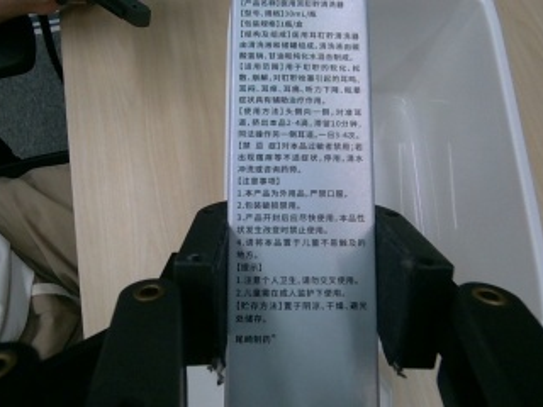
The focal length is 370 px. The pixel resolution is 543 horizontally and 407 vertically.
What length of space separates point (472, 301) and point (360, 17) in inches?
2.81

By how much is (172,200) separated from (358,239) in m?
0.290

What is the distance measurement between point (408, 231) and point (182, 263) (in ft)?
0.162

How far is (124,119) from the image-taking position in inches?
14.64

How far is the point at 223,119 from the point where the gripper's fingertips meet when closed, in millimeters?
282

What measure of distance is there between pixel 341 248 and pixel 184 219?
0.281m

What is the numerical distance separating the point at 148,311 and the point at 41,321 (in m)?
0.413

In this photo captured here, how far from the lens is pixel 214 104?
1.241ft

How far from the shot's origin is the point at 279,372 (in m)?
0.081

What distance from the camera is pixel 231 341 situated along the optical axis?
0.082 metres

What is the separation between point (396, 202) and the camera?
349 mm

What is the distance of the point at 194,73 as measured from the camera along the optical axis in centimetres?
38.7

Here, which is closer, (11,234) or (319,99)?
(319,99)

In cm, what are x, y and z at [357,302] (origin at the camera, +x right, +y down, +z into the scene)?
(1.9, 2.2, 8.4)

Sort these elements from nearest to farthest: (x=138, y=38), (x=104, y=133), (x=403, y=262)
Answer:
(x=403, y=262) < (x=104, y=133) < (x=138, y=38)

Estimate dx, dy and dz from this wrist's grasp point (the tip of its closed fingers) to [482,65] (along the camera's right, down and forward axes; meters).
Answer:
(0.133, -0.097, 0.131)

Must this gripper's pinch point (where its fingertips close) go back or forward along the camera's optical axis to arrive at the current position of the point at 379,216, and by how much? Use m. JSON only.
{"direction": "back", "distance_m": 0.023}

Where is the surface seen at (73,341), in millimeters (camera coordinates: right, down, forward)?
(-224, 157, 408)

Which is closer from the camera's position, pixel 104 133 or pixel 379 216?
pixel 379 216

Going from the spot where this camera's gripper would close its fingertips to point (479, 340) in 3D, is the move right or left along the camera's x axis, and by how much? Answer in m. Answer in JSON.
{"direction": "right", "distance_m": 0.027}

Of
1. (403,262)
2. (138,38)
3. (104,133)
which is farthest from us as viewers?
(138,38)

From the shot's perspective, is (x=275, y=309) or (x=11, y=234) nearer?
(x=275, y=309)

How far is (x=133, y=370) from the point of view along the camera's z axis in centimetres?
5.0

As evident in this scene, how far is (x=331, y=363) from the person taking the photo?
0.081m

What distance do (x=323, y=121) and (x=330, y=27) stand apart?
0.079 ft

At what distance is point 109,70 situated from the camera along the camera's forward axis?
386 millimetres

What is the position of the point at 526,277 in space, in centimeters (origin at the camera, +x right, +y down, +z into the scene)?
(14.2, 4.1, 20.9)
